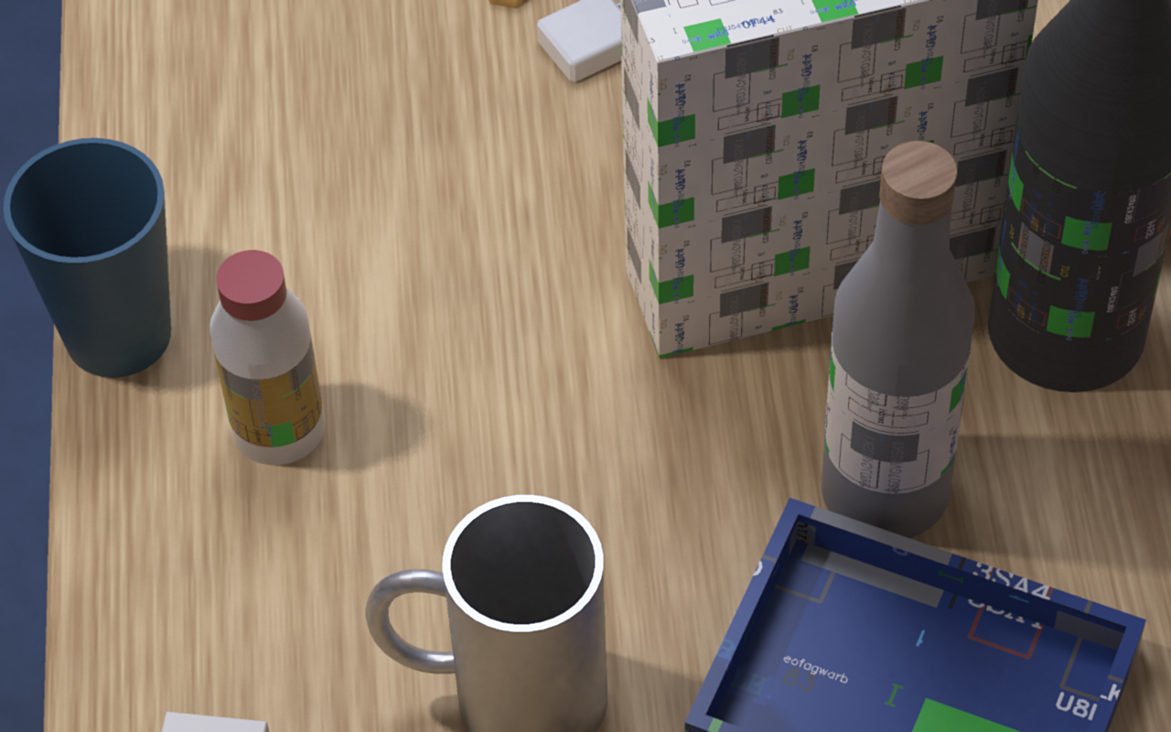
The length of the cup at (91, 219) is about 0.12 meters.
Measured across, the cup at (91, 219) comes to 0.07 meters.
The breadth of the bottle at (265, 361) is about 0.04 meters.
